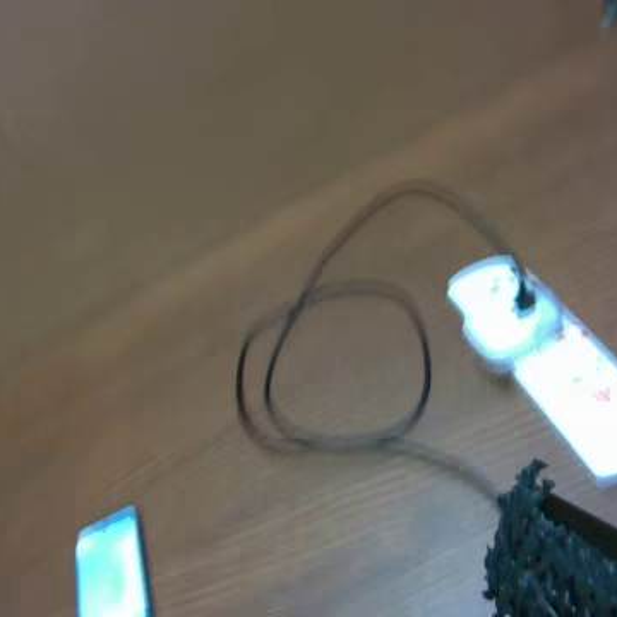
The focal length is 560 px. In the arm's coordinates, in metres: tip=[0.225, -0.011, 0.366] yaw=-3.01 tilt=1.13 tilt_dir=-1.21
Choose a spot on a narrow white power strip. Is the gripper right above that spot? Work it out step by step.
Narrow white power strip: at (611, 419)
Going straight down, the gripper lands: below the image
Error right in the image ~ 0.127 m
Error up in the image ~ 0.147 m
Image right, in the arm's axes = (cos(yaw), sin(yaw)) = (cos(-3.01), sin(-3.01)) = (-0.991, -0.131)
Image up, in the arm's axes = (-sin(yaw), cos(yaw)) = (0.131, -0.991)
Move = error right * image right + error up * image up = 0.127 * (-0.991, -0.131) + 0.147 * (0.131, -0.991) = (-0.107, -0.162) m
Target = tip + move = (0.225, -0.011) + (-0.107, -0.162) = (0.118, -0.173) m
Distance to move = sqrt((-0.107)**2 + (-0.162)**2) = 0.194 m
Lined up (within 0.02 m)? 0.194 >= 0.02, so no
